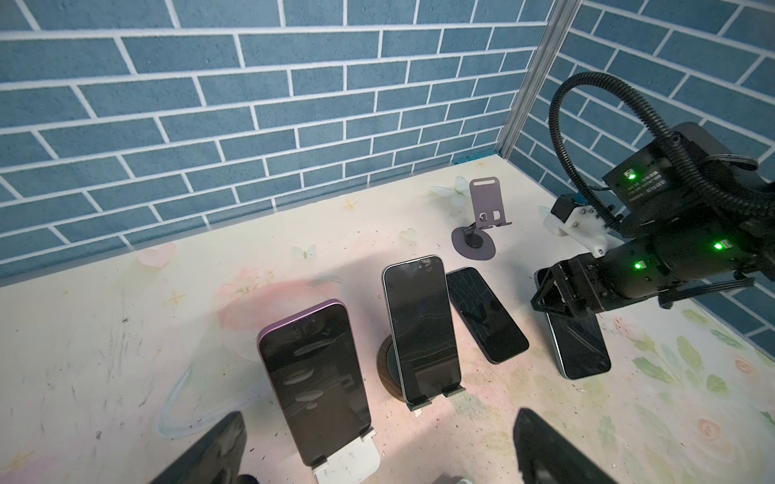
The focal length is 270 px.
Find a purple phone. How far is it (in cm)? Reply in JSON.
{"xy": [305, 345], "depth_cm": 20.9}
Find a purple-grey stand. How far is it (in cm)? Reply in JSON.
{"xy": [472, 243], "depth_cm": 50.7}
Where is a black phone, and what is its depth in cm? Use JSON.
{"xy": [499, 336], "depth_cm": 39.2}
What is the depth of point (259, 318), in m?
0.383
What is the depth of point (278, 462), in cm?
28.7
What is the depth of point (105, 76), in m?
0.317
